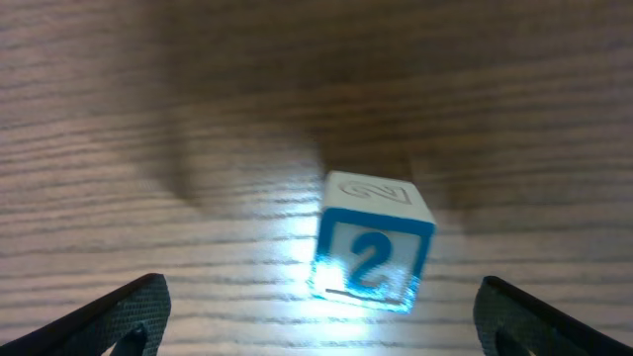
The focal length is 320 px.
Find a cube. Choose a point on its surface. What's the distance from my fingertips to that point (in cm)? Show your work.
Where the fingertips would meet: at (315, 292), depth ≈ 9.5 cm
Cube: at (377, 228), depth ≈ 8.2 cm
Ahead = object depth − fingertip depth = 8.2 − 9.5 = -1.3 cm
Right of the fingertips ≈ 1.6 cm
Down from the fingertips ≈ -2.1 cm
Straight-line distance = √(ahead² + right² + down²) = √((-1.3)² + 1.6² + (-2.1)²) = 2.9 cm
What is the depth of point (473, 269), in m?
0.121
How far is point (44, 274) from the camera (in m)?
0.142
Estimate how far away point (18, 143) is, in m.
0.123
